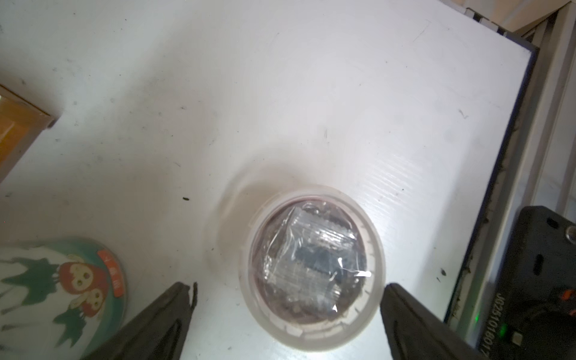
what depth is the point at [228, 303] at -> 0.143 m.
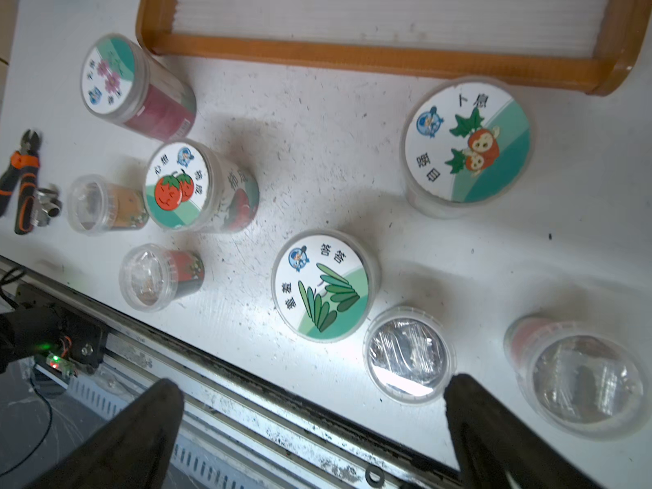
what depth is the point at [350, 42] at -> 0.294 m.
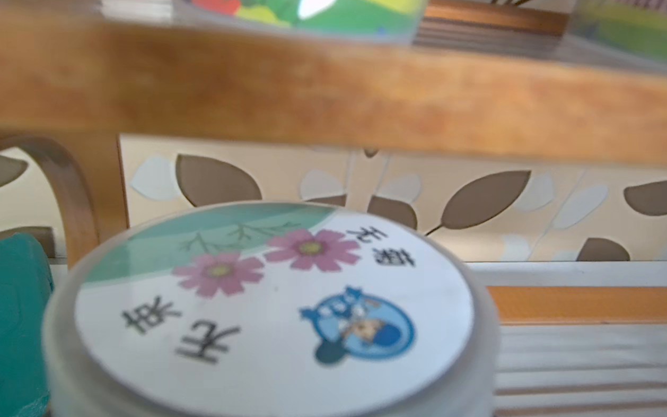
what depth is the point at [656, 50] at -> 0.086 m.
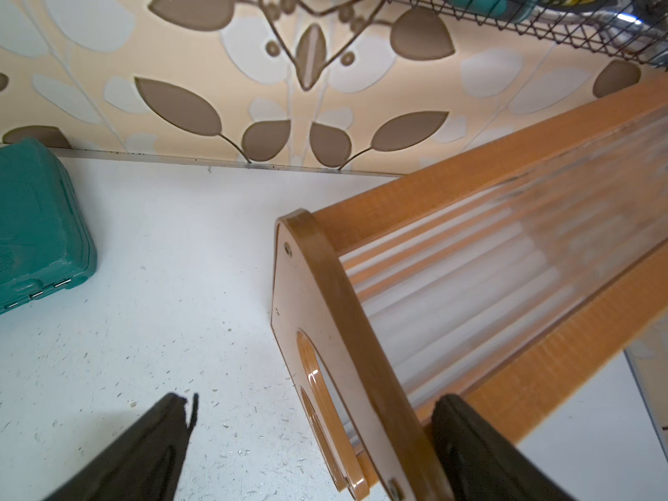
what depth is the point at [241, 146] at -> 0.442 m.
